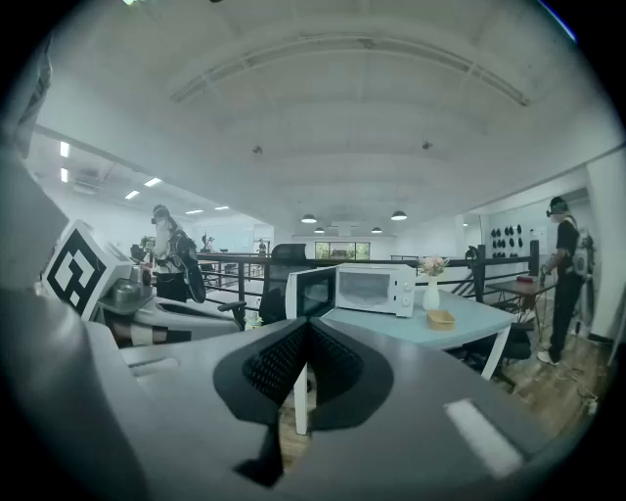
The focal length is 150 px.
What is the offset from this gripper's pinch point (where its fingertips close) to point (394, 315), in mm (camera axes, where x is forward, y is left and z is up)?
(569, -441, -304)

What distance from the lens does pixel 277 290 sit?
3.909ft

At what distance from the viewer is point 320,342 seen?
8.8 cm

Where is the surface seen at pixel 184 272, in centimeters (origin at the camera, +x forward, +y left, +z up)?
(122.0, 128.8, -25.6)

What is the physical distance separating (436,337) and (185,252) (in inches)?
81.41

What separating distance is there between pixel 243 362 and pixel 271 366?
0.071ft

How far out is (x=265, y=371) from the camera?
0.199 feet

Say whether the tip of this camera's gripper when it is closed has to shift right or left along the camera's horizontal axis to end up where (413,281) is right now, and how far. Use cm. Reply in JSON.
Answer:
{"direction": "right", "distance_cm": 49.3}

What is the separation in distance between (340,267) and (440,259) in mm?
577

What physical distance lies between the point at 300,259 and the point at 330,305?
1.603 ft

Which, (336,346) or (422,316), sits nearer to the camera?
(336,346)

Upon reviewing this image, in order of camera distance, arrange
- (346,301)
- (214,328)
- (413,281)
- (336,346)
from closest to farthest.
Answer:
(336,346)
(214,328)
(413,281)
(346,301)

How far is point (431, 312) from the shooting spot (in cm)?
57.6

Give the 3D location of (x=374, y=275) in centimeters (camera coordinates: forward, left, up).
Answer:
(75.9, -33.8, -15.3)

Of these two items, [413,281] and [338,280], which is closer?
[413,281]

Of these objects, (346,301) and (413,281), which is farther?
(346,301)

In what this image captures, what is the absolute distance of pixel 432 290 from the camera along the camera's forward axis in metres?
0.682

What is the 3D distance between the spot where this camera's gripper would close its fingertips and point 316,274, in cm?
55.9

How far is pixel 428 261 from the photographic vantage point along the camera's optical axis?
28.11 inches

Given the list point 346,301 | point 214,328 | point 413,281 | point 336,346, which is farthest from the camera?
point 346,301

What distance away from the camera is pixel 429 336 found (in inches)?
17.55

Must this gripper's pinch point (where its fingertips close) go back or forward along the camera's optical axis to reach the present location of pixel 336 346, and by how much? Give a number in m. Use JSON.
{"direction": "back", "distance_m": 0.033}

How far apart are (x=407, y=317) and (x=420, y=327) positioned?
0.109 meters

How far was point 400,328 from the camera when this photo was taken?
543 mm

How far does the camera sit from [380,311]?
712mm

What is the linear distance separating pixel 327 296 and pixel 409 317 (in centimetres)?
44.2

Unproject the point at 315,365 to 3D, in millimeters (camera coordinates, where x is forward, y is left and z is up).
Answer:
(89, -3, -84)
